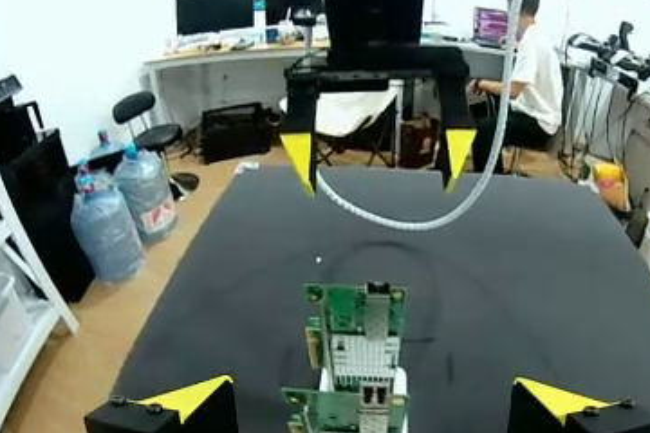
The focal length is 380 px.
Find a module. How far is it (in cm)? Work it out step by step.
Pixel: (356, 327)
Edge pixels: (307, 337), (399, 337)
Size in pixels = 399 − 307 = 92 px
Physical size ≈ 6.6 cm
Distance = focal length × physical size ÷ size in pixels = 380 × 6.6 ÷ 92 = 27.3 cm
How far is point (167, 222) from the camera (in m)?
1.701
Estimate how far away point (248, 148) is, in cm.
255.5
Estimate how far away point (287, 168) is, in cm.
67.9
